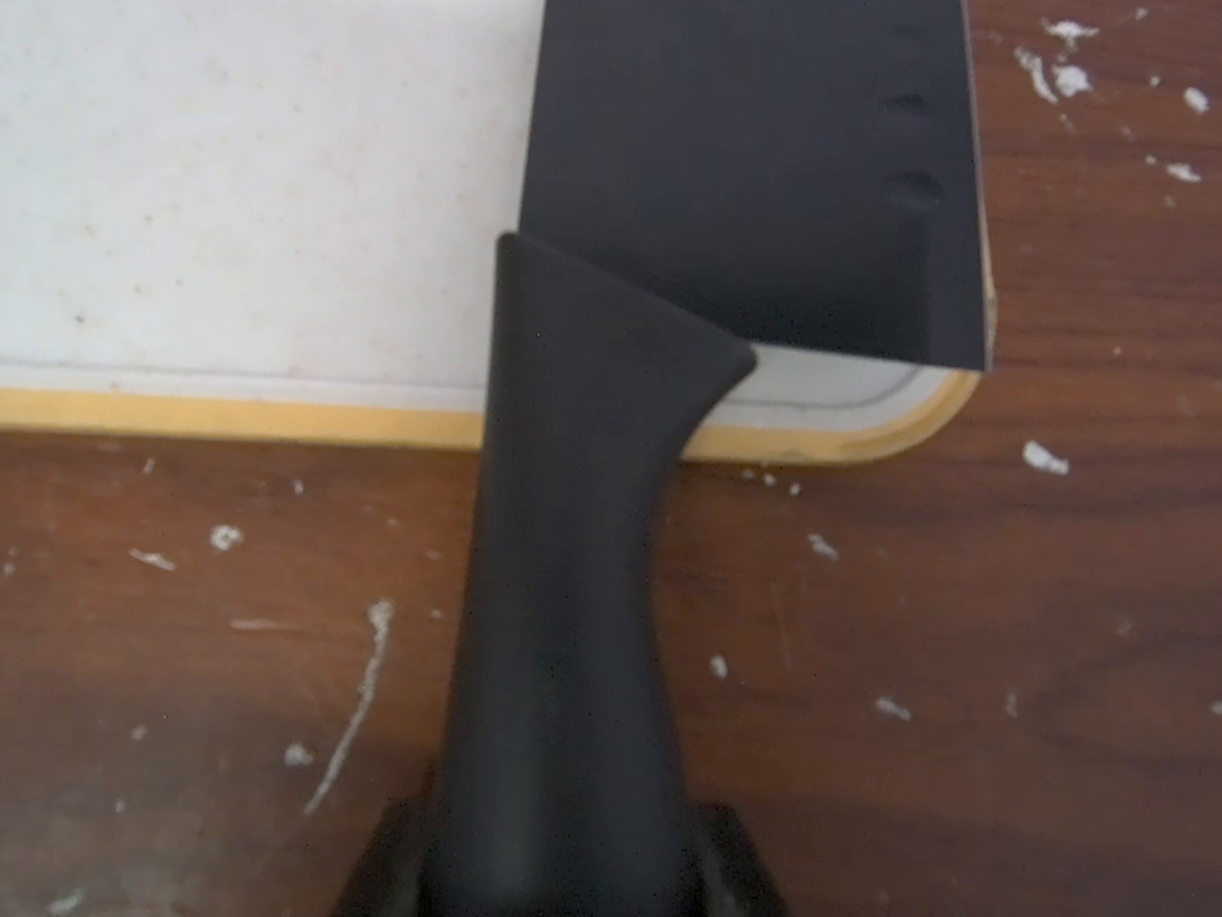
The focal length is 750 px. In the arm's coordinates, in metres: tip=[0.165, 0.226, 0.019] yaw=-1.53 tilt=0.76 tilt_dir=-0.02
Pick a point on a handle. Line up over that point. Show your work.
Handle: pixel (616, 878)
Spot straight below the gripper: (524, 822)
Gap right in the picture: about 0.007 m
Gap up in the picture: about 0.001 m
Picture right, in the arm's axes = (cos(yaw), sin(yaw)) = (cos(-1.53), sin(-1.53)) = (0.041, -0.999)
Picture up, in the arm's axes = (-sin(yaw), cos(yaw)) = (0.999, 0.041)
Move = gap right * picture right + gap up * picture up = 0.007 * (0.041, -0.999) + 0.001 * (0.999, 0.041) = (0.001, -0.007) m
New position = tip + move = (0.165, 0.226) + (0.001, -0.007) = (0.166, 0.219) m
Length of the move = sqrt(0.001^2 + (-0.007)^2) = 0.007 m
Already lined up (within 0.02 m)? 0.007 < 0.02, so yes
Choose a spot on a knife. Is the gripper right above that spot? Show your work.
Knife: pixel (750, 175)
Spot straight below the gripper: (524, 822)
Gap right in the picture: about 0.036 m
Gap up in the picture: about 0.088 m
Picture right, in the arm's axes = (cos(yaw), sin(yaw)) = (cos(-1.53), sin(-1.53)) = (0.041, -0.999)
Picture up, in the arm's axes = (-sin(yaw), cos(yaw)) = (0.999, 0.041)
Move = gap right * picture right + gap up * picture up = 0.036 * (0.041, -0.999) + 0.088 * (0.999, 0.041) = (0.089, -0.032) m
New position = tip + move = (0.165, 0.226) + (0.089, -0.032) = (0.254, 0.194) m
Length of the move = sqrt(0.089^2 + (-0.032)^2) = 0.095 m
Lined up (within 0.02 m)? 0.095 >= 0.02, so no
